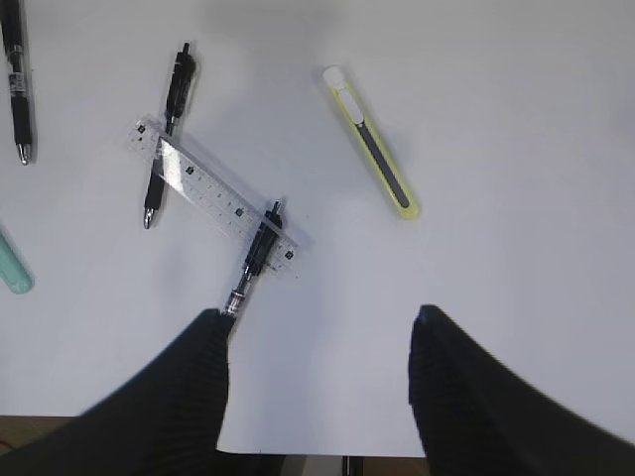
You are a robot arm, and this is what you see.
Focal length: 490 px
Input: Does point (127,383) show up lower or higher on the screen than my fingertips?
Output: Point (127,383) is lower in the camera image.
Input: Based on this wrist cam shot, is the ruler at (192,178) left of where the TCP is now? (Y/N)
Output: Y
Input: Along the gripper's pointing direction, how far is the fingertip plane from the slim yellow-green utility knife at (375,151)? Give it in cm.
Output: Approximately 25 centimetres.
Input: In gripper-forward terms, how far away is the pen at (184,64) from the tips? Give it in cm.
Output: About 29 centimetres.
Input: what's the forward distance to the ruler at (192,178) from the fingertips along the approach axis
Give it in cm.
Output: Roughly 25 centimetres.
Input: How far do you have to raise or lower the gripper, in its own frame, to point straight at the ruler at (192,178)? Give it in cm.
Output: It's 5 centimetres down.
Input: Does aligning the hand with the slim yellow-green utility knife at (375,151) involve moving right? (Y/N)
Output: Y
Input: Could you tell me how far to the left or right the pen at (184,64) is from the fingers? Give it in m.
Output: About 0.09 metres left.
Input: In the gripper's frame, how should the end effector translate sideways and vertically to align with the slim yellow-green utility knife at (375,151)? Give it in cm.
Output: It's 5 centimetres right and 3 centimetres down.
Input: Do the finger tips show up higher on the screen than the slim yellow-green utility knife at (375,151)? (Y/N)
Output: N.
